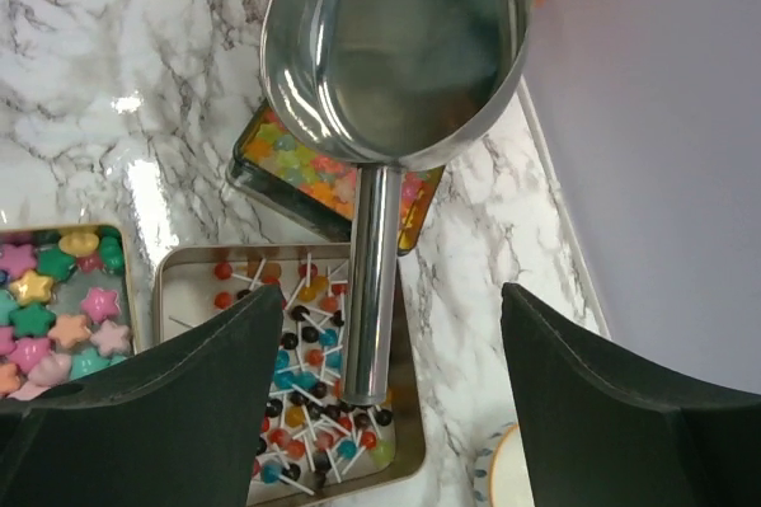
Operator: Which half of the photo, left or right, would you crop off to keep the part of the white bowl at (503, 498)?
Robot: left
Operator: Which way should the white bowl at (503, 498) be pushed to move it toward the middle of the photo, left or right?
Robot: left
